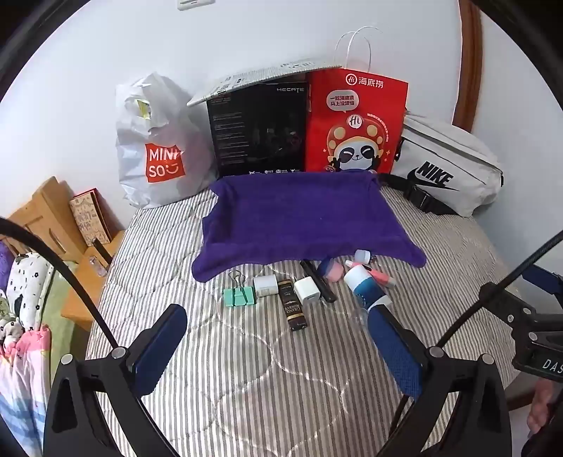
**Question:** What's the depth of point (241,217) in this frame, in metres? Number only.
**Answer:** 0.413

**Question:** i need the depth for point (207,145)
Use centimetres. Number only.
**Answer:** 43.0

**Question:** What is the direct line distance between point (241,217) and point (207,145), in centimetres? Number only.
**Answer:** 19.2

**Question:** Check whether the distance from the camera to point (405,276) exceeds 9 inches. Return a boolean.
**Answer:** True

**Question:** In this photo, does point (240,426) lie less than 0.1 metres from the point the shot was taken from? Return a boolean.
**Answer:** False

